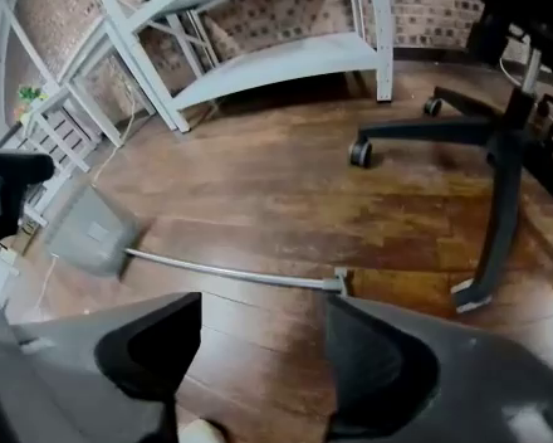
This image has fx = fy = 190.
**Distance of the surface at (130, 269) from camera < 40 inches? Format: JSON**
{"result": true}

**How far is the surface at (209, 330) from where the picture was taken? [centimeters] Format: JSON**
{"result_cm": 33.2}

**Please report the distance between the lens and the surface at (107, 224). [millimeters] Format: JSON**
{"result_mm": 452}

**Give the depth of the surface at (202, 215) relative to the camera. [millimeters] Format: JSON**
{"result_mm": 510}

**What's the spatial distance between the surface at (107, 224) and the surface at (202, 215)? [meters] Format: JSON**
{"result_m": 0.306}

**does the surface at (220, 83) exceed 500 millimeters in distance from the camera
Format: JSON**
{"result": true}

